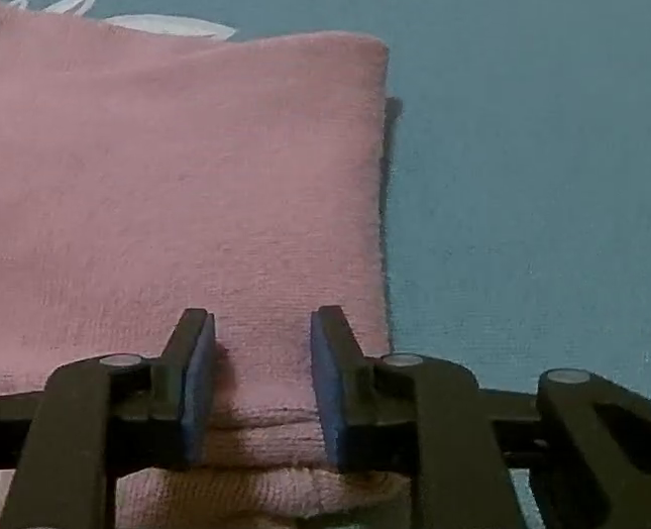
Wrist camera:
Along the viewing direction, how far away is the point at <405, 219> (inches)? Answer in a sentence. In this image, the depth of the point at <405, 219> is roughly 8.5 inches.
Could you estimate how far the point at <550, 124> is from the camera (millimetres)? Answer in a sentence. The camera is separated from the point at <550, 124> by 252 millimetres.
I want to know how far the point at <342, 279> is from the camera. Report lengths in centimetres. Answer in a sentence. The point at <342, 279> is at a depth of 17.6 centimetres.
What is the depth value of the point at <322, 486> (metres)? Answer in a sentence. The range from the camera to the point at <322, 486> is 0.134 metres.
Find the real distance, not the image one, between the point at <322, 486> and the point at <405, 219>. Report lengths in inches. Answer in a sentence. The vector from the point at <322, 486> to the point at <405, 219> has a length of 4.0 inches.
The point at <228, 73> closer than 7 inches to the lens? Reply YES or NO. NO.
